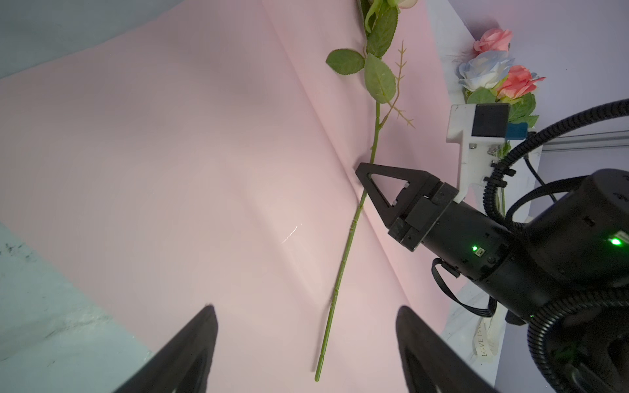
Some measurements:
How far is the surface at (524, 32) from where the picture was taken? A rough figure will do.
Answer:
0.40 m
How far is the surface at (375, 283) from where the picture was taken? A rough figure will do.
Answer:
0.33 m
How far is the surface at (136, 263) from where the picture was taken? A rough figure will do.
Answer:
0.18 m
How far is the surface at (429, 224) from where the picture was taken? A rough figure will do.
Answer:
0.20 m
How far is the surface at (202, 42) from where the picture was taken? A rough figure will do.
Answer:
0.20 m
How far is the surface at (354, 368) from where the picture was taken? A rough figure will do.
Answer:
0.32 m
